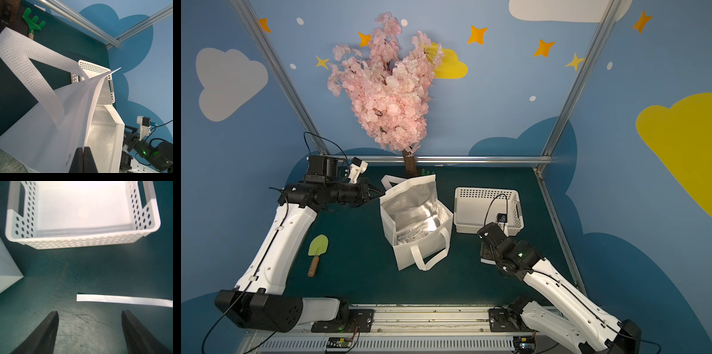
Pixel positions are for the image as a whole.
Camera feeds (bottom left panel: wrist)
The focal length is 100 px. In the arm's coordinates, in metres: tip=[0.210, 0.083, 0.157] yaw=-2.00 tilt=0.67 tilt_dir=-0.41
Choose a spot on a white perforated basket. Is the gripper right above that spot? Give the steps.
White perforated basket: pixel (84, 241)
Going straight down, the gripper lands at: (90, 299)
Offset right in the picture ≈ -0.015 m
Offset up in the picture ≈ 0.121 m
Picture right, in the arm's axes = (cos(yaw), sin(yaw)) = (cos(-2.00), sin(-2.00)) = (-0.416, -0.909)
Picture up, in the arm's axes = (-sin(yaw), cos(yaw)) = (0.909, -0.416)
Move = offset right × picture right + offset up × picture up = -0.015 × (-0.416, -0.909) + 0.121 × (0.909, -0.416) = (0.116, -0.037) m
New position = tip + move = (0.210, 0.083) + (0.116, -0.037) = (0.326, 0.046) m
Distance to move = √(0.116² + (-0.037)²) = 0.122 m
Lined up (within 0.02 m)? 0.122 ≥ 0.02, so no
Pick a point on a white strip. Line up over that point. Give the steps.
White strip: pixel (125, 300)
Going straight down, the gripper lands at: (90, 299)
Offset right in the picture ≈ 0.086 m
Offset up in the picture ≈ -0.003 m
Picture right, in the arm's axes = (cos(yaw), sin(yaw)) = (cos(-2.00), sin(-2.00)) = (-0.416, -0.909)
Picture up, in the arm's axes = (-sin(yaw), cos(yaw)) = (0.909, -0.416)
Move = offset right × picture right + offset up × picture up = 0.086 × (-0.416, -0.909) + (-0.003) × (0.909, -0.416) = (-0.039, -0.077) m
New position = tip + move = (0.210, 0.083) + (-0.039, -0.077) = (0.171, 0.006) m
Distance to move = √((-0.039)² + (-0.077)²) = 0.086 m
Already lined up (within 0.02 m)? 0.086 ≥ 0.02, so no
